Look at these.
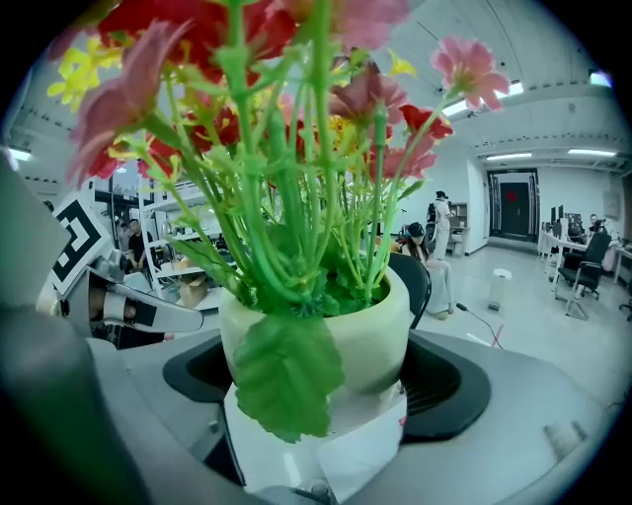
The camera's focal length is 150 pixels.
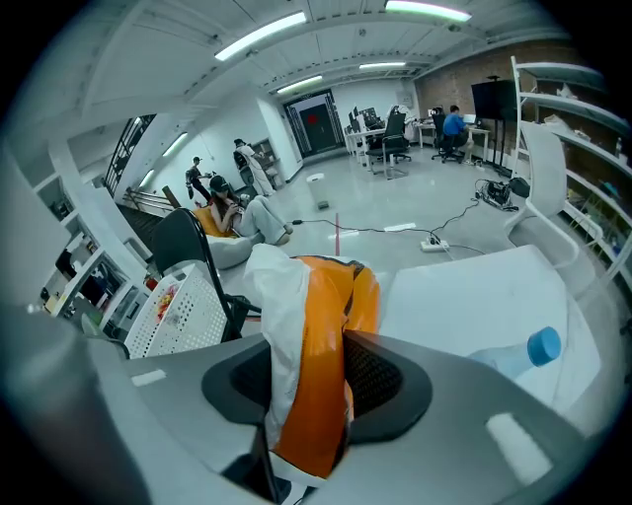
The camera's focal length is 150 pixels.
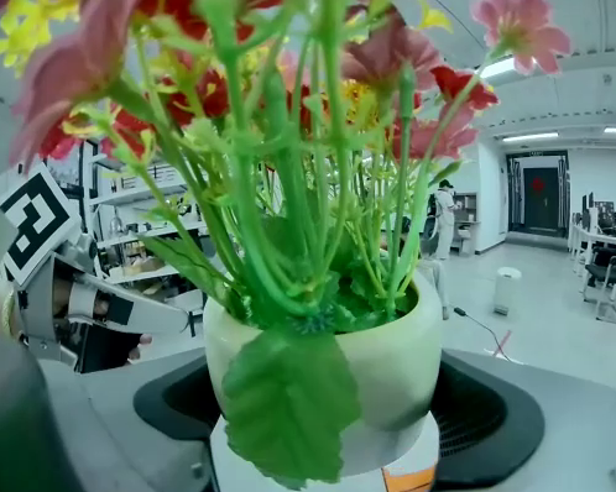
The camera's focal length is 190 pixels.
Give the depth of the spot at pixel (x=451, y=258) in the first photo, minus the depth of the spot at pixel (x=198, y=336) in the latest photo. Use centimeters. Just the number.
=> 113
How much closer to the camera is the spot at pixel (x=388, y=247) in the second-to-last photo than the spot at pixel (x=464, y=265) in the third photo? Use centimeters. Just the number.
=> 146
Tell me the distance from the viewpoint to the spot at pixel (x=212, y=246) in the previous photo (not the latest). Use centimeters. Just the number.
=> 122
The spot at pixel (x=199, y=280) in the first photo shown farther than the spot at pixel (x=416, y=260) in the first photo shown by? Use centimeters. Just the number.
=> 107
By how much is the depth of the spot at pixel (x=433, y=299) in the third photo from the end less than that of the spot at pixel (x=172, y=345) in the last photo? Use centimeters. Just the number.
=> 21
